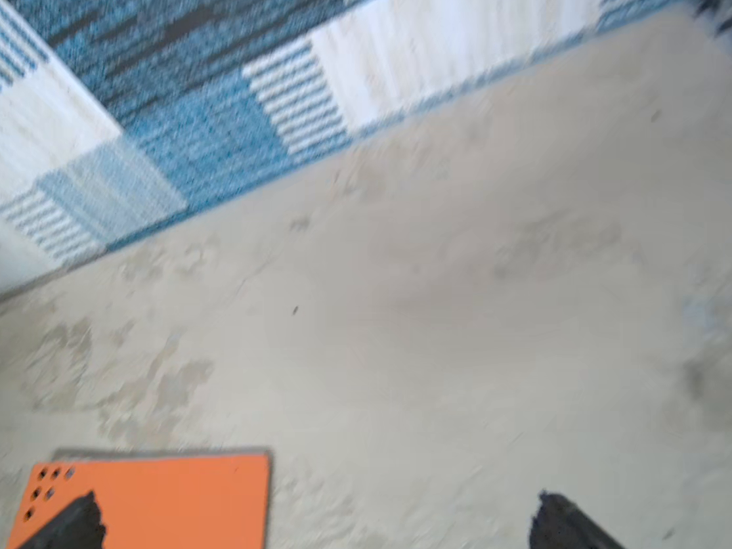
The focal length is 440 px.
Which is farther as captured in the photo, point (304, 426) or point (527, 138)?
point (527, 138)

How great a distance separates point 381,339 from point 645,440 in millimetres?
169

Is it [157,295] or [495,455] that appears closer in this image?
[495,455]

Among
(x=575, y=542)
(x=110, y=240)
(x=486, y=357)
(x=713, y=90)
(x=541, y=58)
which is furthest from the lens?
(x=110, y=240)

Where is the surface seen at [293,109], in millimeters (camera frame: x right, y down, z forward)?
(-77, -158, 451)

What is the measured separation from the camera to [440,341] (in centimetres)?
33.1

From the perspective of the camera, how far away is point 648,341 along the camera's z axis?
292 millimetres

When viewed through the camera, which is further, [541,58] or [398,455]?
[541,58]

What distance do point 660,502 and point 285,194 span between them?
1.215 ft

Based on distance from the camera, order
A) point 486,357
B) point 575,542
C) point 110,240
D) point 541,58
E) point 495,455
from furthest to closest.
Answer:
point 110,240
point 541,58
point 486,357
point 495,455
point 575,542

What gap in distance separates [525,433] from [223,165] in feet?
1.272

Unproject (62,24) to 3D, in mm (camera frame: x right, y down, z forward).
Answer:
(-259, -199, 350)

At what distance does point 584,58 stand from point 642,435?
0.309 meters

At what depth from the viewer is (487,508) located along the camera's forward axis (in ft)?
0.892

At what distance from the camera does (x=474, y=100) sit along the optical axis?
17.31 inches

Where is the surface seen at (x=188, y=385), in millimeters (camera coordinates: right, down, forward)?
(-159, 93, 381)

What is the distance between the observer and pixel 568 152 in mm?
377

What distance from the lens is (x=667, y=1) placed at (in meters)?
0.425

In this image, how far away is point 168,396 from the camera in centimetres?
38.2

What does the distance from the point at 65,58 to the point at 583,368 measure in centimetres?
47.4

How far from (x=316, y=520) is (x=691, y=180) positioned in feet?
1.107

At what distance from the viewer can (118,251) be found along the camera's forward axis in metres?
0.509

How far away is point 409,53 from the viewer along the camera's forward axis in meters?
0.430
